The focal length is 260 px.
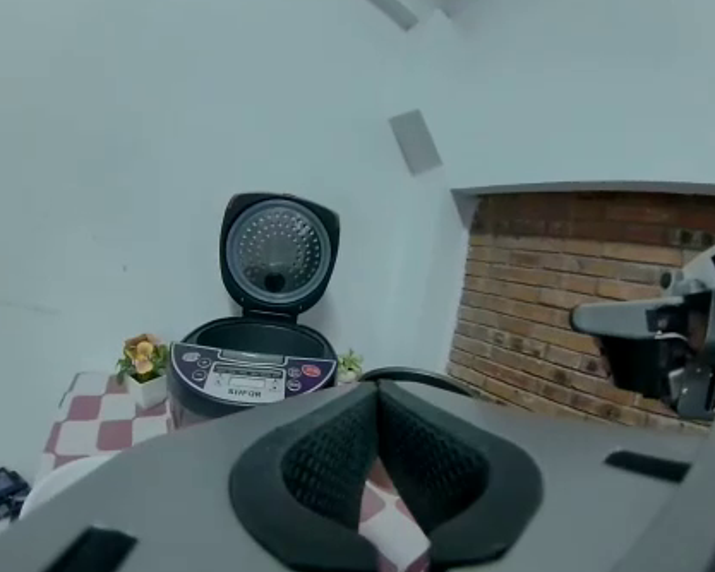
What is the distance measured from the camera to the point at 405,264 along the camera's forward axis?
932 mm

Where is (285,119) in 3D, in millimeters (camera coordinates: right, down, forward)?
(-204, -455, 616)

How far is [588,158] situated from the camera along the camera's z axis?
19.38 inches

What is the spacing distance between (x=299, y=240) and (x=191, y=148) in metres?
0.345

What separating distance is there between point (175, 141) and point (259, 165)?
8.42 inches

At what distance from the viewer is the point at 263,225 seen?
543mm

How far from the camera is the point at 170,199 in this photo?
0.502 m

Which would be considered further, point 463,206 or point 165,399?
point 463,206

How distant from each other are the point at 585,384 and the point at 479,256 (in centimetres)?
57.5

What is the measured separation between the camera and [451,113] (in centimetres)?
78.2

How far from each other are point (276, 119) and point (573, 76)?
896 mm

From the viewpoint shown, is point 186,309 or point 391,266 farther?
point 391,266

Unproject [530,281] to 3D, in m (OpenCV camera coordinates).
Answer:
(0.582, -0.006, 0.765)

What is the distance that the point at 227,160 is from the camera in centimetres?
55.8

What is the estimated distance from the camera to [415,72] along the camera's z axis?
2.425ft

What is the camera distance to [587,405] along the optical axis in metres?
0.590

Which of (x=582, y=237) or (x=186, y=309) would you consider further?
(x=582, y=237)
